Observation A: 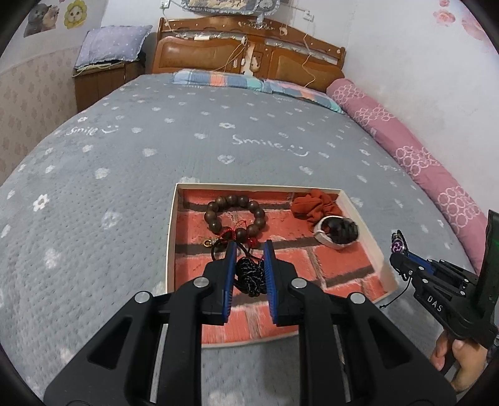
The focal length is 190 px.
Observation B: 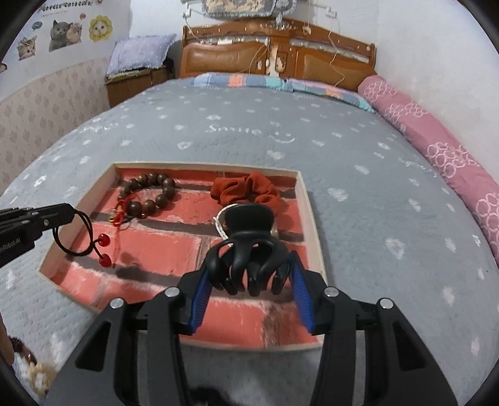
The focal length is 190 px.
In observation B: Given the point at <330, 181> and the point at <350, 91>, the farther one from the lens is the point at <350, 91>.
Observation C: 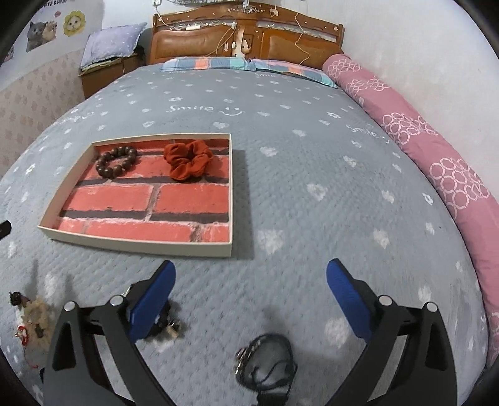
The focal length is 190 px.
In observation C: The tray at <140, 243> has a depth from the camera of 19.1 centimeters.
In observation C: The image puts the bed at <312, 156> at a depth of 39.9 centimeters.
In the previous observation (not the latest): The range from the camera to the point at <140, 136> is 45.8 centimeters.
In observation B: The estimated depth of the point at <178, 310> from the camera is 6.5 centimeters.
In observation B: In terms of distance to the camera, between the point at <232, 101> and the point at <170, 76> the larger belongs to the point at <170, 76>.
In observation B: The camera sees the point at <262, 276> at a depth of 9.3 centimeters.
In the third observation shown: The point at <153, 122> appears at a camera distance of 44.6 centimeters.
